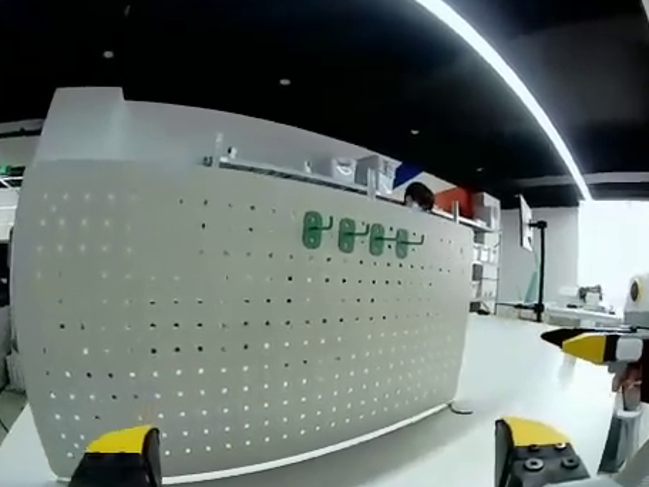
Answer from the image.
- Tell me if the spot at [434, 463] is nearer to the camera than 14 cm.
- no
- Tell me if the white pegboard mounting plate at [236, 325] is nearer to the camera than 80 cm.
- yes
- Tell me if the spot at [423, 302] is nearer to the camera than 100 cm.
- yes
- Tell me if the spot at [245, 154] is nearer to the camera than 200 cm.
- no
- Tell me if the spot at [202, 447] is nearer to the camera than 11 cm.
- no
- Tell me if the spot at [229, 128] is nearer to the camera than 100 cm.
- no
